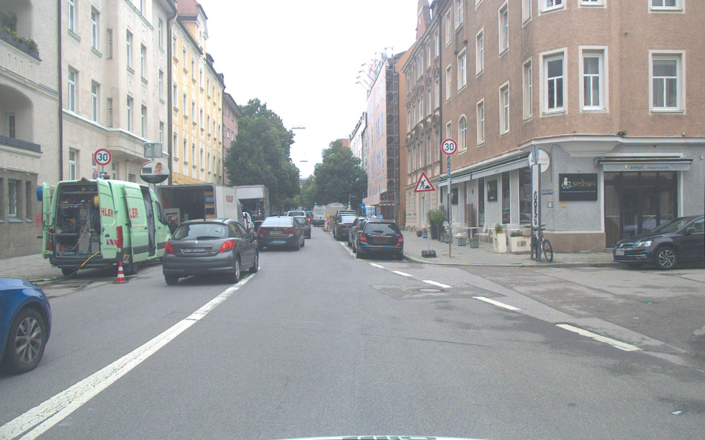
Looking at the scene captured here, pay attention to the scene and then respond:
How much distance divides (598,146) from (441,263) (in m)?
6.83

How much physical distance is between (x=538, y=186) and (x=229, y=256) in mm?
10322

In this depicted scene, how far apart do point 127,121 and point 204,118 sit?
26.7m

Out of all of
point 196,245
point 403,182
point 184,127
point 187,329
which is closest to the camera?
point 187,329

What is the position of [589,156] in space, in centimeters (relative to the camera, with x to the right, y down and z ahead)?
(814, -201, 2088)

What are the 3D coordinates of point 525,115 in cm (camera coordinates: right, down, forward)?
(630, -363, 2238)

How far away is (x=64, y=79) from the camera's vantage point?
26231mm

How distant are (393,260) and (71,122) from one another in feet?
53.9

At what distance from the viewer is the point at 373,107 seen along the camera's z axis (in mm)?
67593

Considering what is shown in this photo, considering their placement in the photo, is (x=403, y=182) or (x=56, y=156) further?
(x=403, y=182)

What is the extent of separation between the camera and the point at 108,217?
50.4 ft

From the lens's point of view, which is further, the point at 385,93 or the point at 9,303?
the point at 385,93

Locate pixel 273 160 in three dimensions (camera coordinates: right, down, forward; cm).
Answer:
(-971, -605, 6767)

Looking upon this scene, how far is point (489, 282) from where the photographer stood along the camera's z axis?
44.7 ft

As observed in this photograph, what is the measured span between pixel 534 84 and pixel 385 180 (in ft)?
122

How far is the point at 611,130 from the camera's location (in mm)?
20416

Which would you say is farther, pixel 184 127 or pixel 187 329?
pixel 184 127

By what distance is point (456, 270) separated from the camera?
16.8m

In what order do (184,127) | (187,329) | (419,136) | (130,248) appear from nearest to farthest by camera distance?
(187,329) < (130,248) < (419,136) < (184,127)

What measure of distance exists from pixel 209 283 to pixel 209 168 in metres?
51.2

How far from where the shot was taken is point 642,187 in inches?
979

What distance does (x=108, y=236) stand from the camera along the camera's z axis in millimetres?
15358

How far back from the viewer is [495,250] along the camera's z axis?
2208cm
